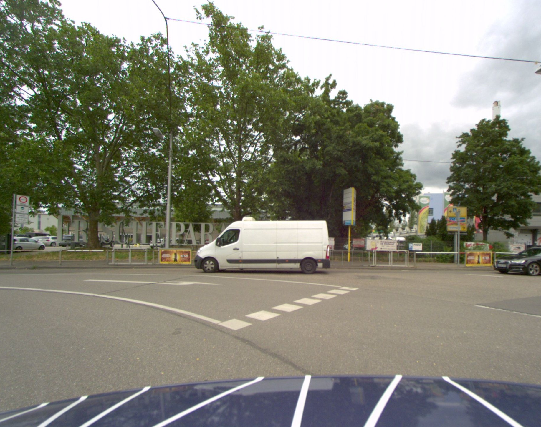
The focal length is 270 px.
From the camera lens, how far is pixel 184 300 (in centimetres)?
718

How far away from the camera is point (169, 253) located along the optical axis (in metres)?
16.8

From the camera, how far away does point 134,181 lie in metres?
24.6

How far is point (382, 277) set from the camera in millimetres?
11251

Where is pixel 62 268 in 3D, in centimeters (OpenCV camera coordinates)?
(-1147, 322, 1670)

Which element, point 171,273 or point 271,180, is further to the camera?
point 271,180

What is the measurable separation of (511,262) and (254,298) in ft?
43.3

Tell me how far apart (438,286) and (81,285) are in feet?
40.1

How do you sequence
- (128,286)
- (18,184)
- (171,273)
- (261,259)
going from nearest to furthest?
(128,286), (261,259), (171,273), (18,184)

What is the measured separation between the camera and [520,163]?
17.3m

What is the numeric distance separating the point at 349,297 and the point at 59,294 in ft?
26.5

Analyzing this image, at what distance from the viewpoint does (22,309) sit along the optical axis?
6.74m

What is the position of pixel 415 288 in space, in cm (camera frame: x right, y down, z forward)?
(492, 252, 829)

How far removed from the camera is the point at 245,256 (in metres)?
11.8

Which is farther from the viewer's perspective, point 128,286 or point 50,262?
point 50,262

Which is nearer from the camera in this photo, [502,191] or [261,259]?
[261,259]

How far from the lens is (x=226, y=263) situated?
11.9 m

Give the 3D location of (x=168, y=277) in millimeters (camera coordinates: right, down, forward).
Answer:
(-4166, 2723, 11770)

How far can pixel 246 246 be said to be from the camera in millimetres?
11886

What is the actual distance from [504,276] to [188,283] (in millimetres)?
14513

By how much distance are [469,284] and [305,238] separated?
21.9 feet

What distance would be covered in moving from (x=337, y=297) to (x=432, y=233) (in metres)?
16.9

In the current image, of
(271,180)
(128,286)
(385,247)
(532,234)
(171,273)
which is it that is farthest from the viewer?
(532,234)
